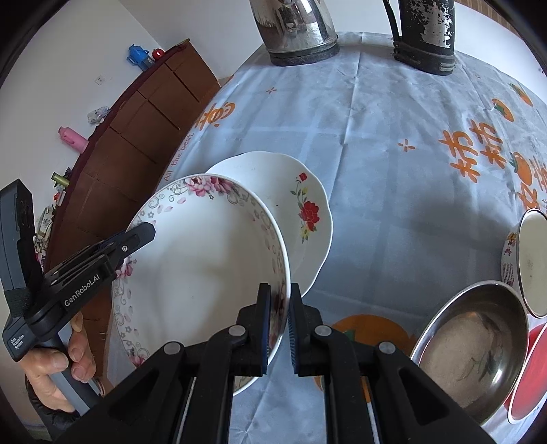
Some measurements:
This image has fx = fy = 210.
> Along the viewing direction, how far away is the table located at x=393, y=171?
192 mm
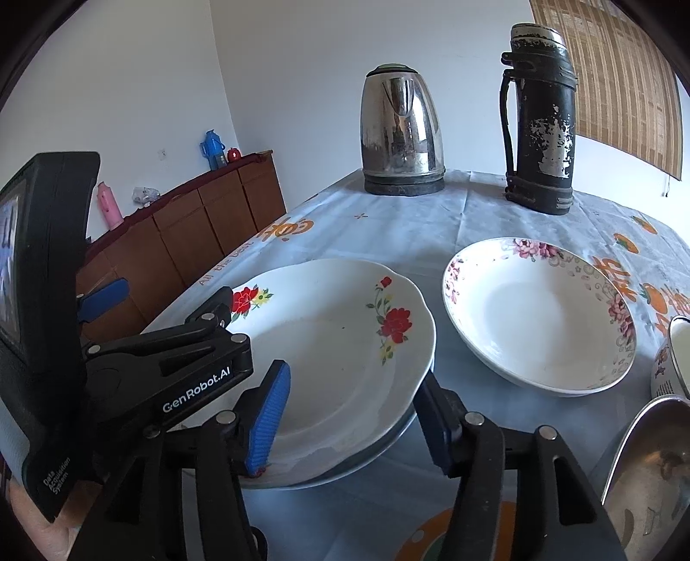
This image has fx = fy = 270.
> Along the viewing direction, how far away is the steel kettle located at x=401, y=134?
378 mm
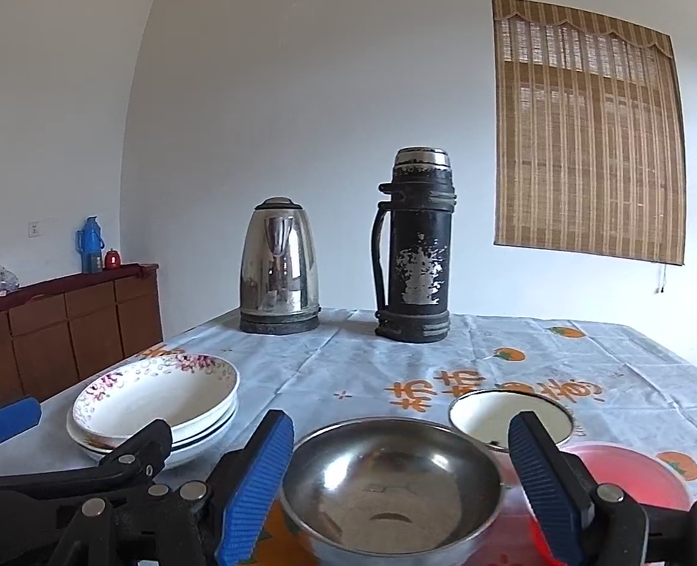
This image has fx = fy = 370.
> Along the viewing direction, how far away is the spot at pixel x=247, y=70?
1995 mm
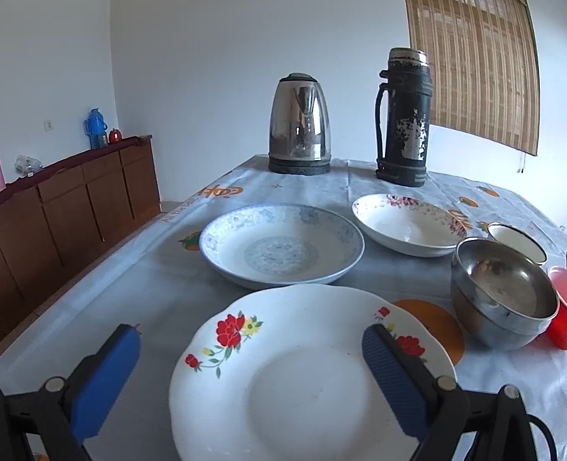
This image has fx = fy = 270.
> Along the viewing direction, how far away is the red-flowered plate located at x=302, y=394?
151 mm
